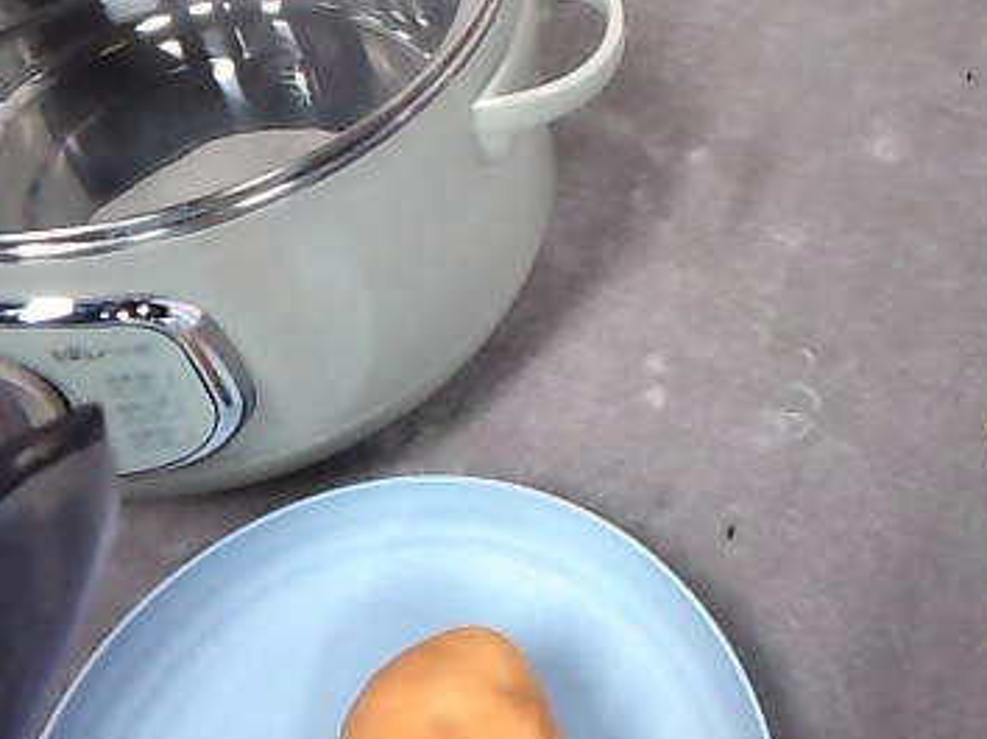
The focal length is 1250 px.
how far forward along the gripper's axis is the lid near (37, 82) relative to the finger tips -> about 34.2 centimetres
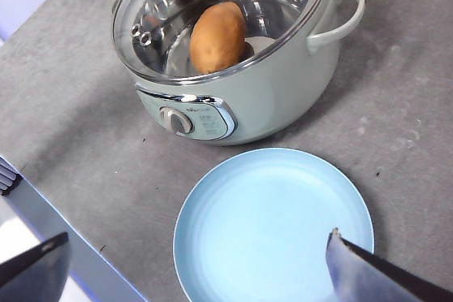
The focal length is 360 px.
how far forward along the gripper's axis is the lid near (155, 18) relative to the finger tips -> about 38.6 centimetres
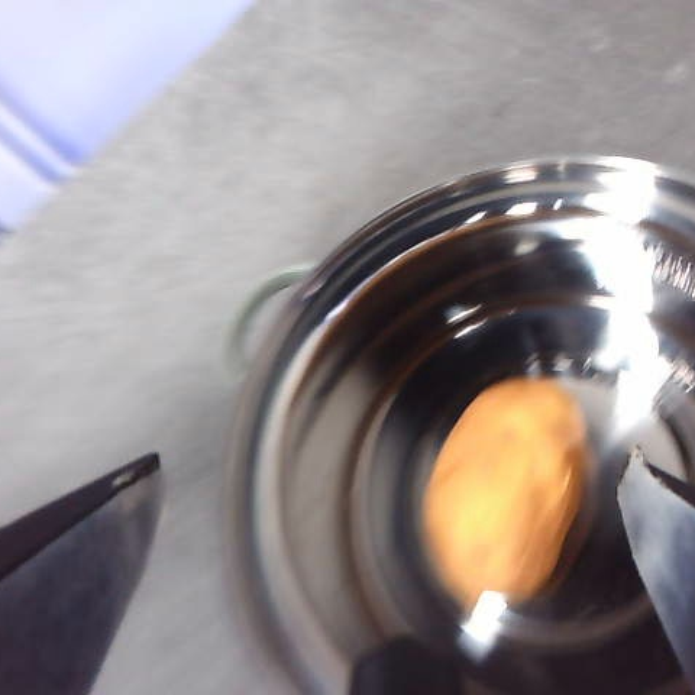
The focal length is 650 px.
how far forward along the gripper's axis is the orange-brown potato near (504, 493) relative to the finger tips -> about 10.0 centimetres
